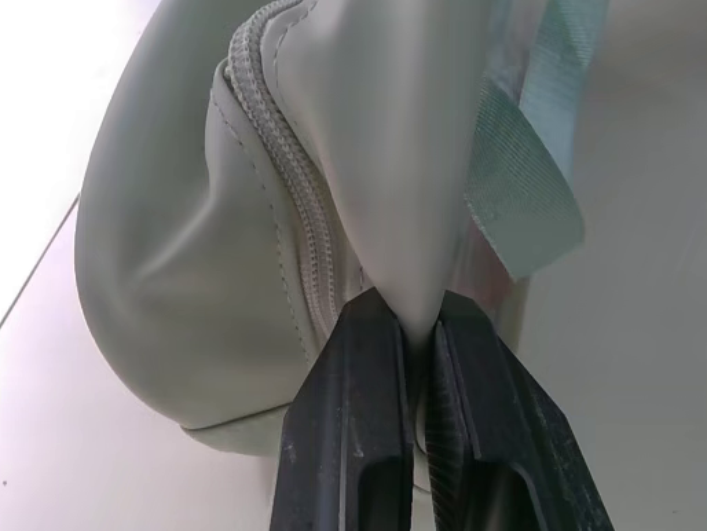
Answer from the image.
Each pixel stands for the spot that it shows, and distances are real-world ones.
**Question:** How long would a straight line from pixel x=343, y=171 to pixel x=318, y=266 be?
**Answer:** 0.9 inches

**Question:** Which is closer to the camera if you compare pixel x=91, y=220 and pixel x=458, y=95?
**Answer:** Pixel x=458, y=95

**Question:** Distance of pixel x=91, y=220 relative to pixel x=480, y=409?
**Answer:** 3.5 inches

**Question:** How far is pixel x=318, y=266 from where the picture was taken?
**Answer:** 4.0 inches

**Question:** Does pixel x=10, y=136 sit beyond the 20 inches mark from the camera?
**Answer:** Nope

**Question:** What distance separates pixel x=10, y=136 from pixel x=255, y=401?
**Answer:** 11.7 inches

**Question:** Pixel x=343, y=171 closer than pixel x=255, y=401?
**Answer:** Yep

